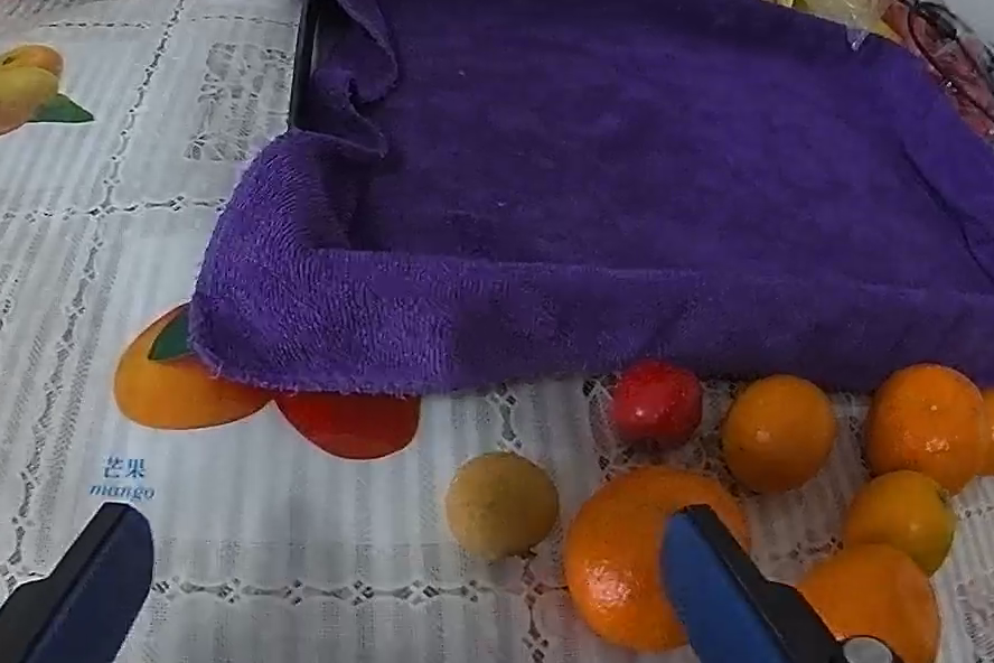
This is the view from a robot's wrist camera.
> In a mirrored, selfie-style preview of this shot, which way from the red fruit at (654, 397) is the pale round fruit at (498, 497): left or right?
right
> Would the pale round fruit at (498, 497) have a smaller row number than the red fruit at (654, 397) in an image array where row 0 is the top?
no
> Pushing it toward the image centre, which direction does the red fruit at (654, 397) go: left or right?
left
